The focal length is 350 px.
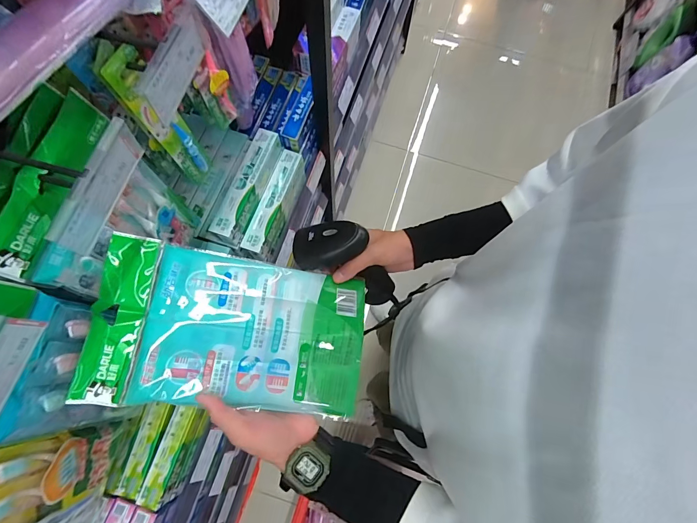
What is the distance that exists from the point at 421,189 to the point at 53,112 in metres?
1.636

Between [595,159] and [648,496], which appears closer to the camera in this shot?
[648,496]

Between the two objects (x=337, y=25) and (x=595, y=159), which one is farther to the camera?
(x=337, y=25)

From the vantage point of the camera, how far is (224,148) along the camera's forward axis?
27.39 inches

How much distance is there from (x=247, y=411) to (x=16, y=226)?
0.266m

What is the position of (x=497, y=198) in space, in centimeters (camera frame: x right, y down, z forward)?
(76.7, -32.6, 179.4)

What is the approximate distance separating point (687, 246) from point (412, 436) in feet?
1.444

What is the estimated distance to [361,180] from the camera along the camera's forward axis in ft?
6.179

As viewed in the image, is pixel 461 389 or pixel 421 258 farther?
pixel 421 258

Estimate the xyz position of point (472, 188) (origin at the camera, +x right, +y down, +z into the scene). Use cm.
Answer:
(63.5, -37.2, 177.4)

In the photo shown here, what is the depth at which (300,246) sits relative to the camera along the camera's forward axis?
0.425 m

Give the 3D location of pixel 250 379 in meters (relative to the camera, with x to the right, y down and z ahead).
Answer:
(-0.105, 0.126, 0.373)

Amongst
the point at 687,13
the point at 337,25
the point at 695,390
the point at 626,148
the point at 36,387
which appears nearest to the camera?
the point at 695,390

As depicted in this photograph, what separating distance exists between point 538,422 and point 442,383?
0.147 m

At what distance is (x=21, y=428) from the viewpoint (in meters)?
0.314

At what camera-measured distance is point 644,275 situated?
201 millimetres

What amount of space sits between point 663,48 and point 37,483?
95.53 inches

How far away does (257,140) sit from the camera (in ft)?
2.172

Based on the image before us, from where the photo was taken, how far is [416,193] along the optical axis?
183.0cm

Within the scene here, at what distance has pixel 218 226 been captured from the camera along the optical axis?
1.980 ft

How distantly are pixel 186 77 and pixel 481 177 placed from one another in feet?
5.366

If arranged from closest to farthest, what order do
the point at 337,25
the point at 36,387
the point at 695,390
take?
1. the point at 695,390
2. the point at 36,387
3. the point at 337,25

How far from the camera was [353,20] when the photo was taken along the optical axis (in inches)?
31.22
